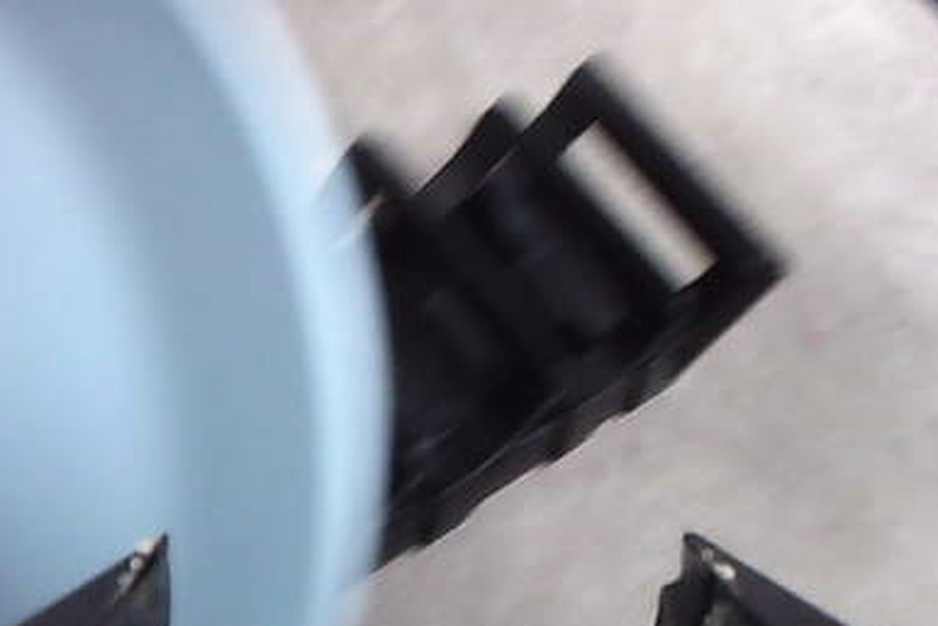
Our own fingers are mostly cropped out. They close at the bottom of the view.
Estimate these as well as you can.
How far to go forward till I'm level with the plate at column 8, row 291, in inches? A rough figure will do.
4 inches
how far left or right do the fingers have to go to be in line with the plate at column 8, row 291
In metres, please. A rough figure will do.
0.09 metres to the left
